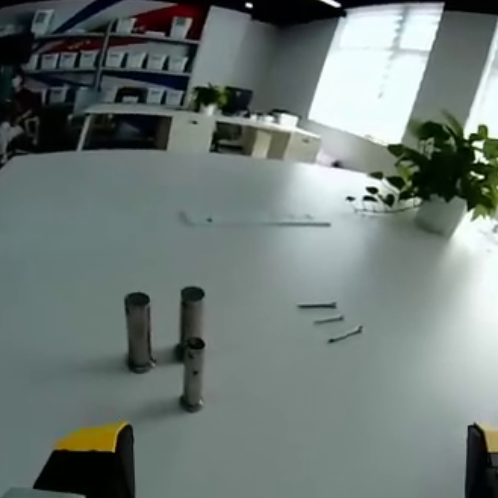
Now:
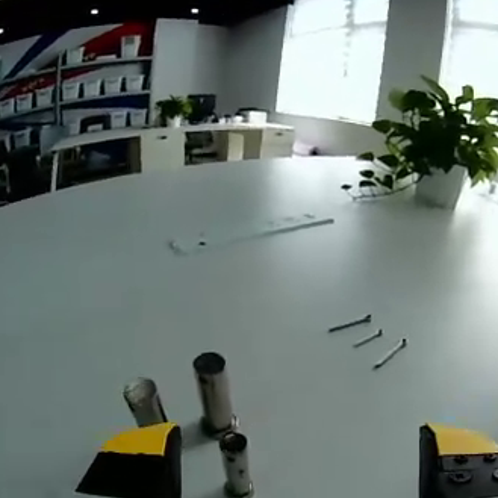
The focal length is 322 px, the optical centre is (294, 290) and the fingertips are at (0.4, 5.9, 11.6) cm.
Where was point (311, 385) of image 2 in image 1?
[271, 342]
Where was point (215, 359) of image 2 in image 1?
[197, 292]
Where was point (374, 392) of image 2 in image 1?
[324, 362]
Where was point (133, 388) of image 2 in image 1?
[131, 295]
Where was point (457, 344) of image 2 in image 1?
[412, 343]
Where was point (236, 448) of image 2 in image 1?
[198, 348]
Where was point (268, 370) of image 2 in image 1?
[239, 324]
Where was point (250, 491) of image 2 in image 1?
[200, 405]
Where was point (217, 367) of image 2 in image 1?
[197, 296]
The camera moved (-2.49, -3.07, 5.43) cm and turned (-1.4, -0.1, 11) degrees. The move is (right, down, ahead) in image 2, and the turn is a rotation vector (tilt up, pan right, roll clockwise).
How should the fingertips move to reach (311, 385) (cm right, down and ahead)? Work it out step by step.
Same point in image 1: (271, 342)
Lens distortion: small
Corrected for the turn = (271, 342) rotated by (1.4, 0.1, -11) degrees = (281, 337)
Disparity in y = 337 - 385 = -48 px
Pixels from centre = 337 - 290 = 47 px
Depth = (focal length * move down - pixels from centre * move ahead) / disparity = (322 * (-3.07) - 47 * 5.43) / (-48) = (-988.54 - 255.21) / (-48) = -1243.75 / (-48) = 25.9 cm
Right of the camera ≈ 1.4 cm
Down from the camera ≈ 7.9 cm
From the fingertips = (right, down, depth) - fingertips = (1.4, 7.9, 25.9) - (0.4, 5.9, 11.6) = (1.0, 2.0, 14.3) cm
Between the fingers? no
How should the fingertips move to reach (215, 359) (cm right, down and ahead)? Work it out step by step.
Same point in image 1: (197, 292)
Lens distortion: small
Corrected for the turn = (197, 292) rotated by (1.4, 0.1, -11) degrees = (199, 303)
Disparity in y = 303 - 359 = -56 px
Pixels from centre = 303 - 290 = 13 px
Depth = (focal length * move down - pixels from centre * move ahead) / disparity = (322 * (-3.07) - 13 * 5.43) / (-56) = (-988.54 - 70.59) / (-56) = -1059.13 / (-56) = 18.9 cm
Right of the camera ≈ -4.8 cm
Down from the camera ≈ 4.2 cm
From the fingertips = (right, down, depth) - fingertips = (-4.8, 4.2, 18.9) - (0.4, 5.9, 11.6) = (-5.2, -1.7, 7.3) cm
Between the fingers? no
